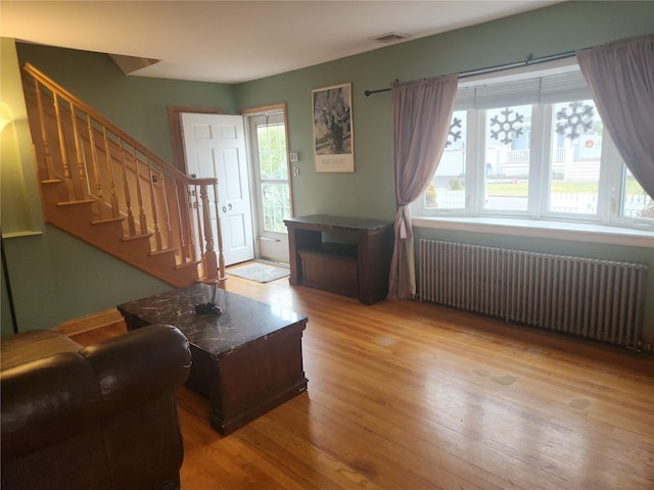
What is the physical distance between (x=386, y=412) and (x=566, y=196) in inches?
90.1

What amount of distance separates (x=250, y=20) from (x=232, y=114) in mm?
2751

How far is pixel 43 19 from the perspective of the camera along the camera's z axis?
286 centimetres

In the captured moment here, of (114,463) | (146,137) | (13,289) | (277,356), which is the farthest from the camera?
(146,137)

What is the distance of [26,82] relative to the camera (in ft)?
12.5

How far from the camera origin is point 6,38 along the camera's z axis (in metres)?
3.15

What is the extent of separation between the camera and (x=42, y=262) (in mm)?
3387

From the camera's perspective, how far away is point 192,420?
2.37m

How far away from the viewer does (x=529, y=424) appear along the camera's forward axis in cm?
220

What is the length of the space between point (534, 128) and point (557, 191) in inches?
21.3

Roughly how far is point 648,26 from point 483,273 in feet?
6.45

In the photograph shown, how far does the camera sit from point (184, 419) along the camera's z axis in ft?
7.82

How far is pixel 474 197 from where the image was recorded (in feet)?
12.6

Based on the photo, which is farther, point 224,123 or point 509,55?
point 224,123

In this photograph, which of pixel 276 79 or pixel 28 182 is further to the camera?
pixel 276 79

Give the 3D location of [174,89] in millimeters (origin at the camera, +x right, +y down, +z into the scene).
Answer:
(-1816, -1852, 5035)

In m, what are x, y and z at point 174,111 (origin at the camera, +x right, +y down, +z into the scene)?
(-1.81, -1.58, 5.03)

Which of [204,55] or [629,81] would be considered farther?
[204,55]

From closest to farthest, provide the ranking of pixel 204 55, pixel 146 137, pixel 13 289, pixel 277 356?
pixel 277 356 → pixel 13 289 → pixel 204 55 → pixel 146 137

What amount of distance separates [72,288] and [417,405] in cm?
300

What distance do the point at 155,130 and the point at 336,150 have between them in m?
2.13

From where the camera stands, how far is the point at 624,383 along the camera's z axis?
2539mm

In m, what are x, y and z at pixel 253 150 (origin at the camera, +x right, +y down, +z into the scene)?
(-1.01, -1.30, 5.84)
